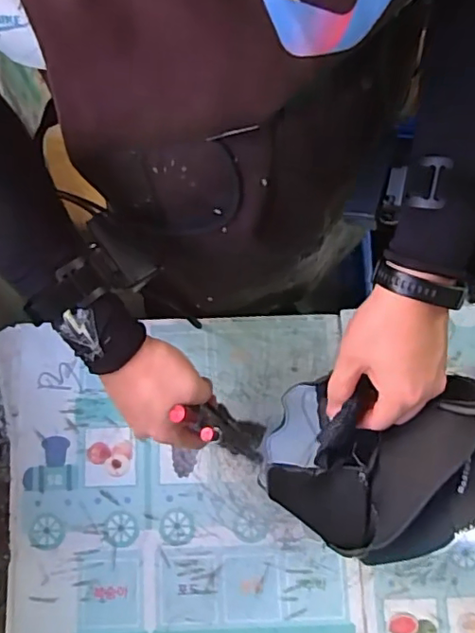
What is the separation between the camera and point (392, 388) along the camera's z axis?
445mm

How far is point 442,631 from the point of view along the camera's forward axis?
2.068 feet

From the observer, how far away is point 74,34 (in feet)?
0.87

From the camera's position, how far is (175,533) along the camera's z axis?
626 millimetres

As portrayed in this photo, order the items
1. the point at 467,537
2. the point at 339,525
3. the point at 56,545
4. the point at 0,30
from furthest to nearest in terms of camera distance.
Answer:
the point at 56,545 > the point at 339,525 > the point at 467,537 > the point at 0,30

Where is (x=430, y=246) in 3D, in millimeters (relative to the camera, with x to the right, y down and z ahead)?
(134, -48, 409)

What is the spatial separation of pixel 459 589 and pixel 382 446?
0.856 feet

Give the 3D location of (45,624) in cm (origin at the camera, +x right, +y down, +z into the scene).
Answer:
(-21.3, 34.1, 58.9)

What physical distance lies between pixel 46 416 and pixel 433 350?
1.435 feet

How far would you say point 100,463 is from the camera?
637 mm

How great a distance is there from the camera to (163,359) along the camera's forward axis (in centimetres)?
45.2

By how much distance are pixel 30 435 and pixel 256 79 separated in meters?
0.50

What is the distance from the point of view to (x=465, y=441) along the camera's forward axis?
45.5cm

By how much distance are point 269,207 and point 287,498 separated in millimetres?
292

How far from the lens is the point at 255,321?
27.25 inches

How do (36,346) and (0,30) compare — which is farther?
(36,346)

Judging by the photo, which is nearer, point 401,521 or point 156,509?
point 401,521

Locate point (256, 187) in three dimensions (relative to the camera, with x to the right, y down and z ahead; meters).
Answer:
(0.013, -0.096, 0.431)

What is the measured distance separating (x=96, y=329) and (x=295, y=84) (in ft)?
0.77

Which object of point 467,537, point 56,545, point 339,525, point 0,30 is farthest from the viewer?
point 56,545

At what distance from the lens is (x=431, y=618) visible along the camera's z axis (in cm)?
63.3

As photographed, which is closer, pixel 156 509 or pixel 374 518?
pixel 374 518

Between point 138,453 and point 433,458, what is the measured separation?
33.0 centimetres
